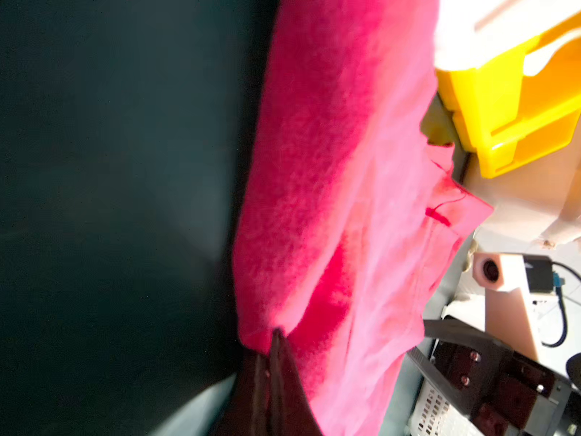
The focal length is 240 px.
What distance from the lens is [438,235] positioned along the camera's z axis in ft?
0.72

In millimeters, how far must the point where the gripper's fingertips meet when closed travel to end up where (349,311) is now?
39

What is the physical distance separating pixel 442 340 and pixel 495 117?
7.50 inches

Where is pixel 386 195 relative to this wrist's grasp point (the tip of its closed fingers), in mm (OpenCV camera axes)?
(56, -59, 30)

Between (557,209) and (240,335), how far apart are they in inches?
13.41

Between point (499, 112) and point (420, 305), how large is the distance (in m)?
0.14

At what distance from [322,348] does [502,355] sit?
19.9 cm

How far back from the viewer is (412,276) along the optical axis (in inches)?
7.85

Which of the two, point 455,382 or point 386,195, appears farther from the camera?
point 455,382

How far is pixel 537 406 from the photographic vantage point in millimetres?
196

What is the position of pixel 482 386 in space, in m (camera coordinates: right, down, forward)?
(0.154, 0.127, 0.215)

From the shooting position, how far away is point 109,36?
0.04 metres

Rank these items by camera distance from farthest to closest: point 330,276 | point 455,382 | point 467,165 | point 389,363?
point 467,165, point 455,382, point 389,363, point 330,276

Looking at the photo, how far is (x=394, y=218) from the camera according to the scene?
0.15 meters

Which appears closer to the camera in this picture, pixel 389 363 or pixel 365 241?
pixel 365 241

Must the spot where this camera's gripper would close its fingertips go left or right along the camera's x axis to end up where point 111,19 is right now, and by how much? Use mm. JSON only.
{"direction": "left", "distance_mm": 23}

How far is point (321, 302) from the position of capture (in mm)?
111

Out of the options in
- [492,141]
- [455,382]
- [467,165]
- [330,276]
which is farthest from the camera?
[467,165]

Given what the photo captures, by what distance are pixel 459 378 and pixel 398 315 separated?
96 mm

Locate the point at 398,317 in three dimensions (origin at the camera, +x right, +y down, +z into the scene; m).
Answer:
(0.080, 0.069, 0.193)

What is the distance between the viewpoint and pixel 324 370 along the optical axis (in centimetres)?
10.8

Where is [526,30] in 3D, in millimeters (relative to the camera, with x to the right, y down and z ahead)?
(79, -59, 88)

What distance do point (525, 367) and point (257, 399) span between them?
24.3cm

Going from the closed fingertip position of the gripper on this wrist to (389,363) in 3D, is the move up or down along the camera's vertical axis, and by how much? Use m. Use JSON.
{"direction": "down", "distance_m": 0.061}

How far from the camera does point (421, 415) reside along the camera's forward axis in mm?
525

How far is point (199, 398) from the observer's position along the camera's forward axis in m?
0.08

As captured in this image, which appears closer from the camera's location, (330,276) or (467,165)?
(330,276)
